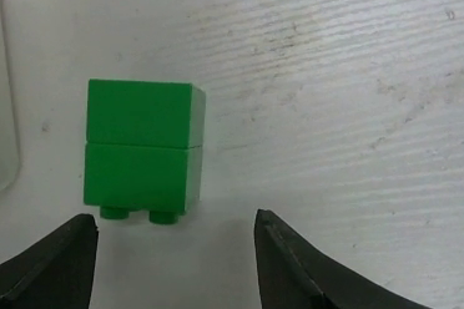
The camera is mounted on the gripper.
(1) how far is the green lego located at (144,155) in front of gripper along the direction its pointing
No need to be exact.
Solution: 14 millimeters
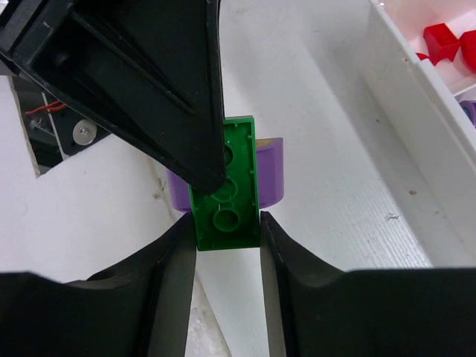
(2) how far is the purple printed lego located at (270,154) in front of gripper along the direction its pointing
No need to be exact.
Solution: 18 millimeters
